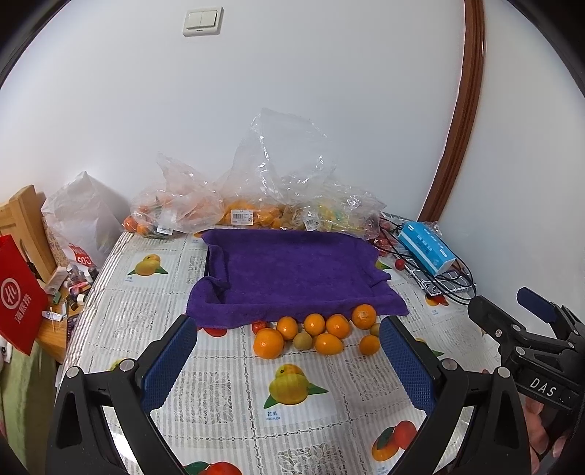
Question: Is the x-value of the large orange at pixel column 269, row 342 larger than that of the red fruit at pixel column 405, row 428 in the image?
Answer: no

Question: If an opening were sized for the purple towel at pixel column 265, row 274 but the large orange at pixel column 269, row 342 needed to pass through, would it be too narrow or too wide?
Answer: too wide

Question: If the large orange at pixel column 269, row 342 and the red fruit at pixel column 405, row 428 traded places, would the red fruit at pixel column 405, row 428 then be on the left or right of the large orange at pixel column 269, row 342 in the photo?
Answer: left

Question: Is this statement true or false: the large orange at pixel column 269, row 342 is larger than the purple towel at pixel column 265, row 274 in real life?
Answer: false

